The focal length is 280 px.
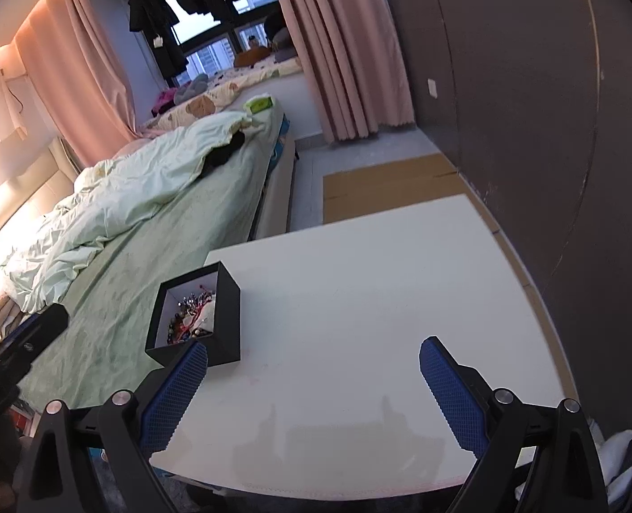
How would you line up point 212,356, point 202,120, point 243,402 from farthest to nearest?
point 202,120 > point 212,356 > point 243,402

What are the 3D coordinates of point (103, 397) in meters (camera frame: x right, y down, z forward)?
(-0.344, 0.226, 0.302)

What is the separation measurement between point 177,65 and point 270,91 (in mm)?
993

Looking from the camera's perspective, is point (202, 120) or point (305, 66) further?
point (305, 66)

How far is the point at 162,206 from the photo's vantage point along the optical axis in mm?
749

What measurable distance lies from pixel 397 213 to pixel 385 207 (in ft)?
2.580

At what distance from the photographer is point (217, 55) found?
2.066 m

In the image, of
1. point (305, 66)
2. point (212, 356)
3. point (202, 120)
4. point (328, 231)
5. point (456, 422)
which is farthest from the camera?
point (305, 66)

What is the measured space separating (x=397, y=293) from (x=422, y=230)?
111 mm

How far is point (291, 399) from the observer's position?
0.824ft

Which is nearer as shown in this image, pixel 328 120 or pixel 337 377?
pixel 337 377

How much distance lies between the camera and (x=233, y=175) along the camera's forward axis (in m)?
0.745

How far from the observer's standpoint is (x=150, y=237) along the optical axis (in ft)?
2.056

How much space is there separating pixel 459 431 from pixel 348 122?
176.8cm

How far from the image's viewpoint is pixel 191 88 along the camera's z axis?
1.799 m

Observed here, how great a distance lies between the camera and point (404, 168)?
1331 millimetres

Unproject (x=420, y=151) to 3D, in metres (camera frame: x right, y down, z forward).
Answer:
(0.600, -0.604, 1.420)

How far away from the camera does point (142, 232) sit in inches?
26.68

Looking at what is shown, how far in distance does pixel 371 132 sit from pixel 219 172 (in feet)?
3.960

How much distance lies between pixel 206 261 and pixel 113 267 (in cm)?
36.6

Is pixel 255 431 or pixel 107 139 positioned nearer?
pixel 255 431

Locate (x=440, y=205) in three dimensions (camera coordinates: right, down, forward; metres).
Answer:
(0.188, -0.078, 0.383)

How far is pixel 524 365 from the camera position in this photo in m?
0.192
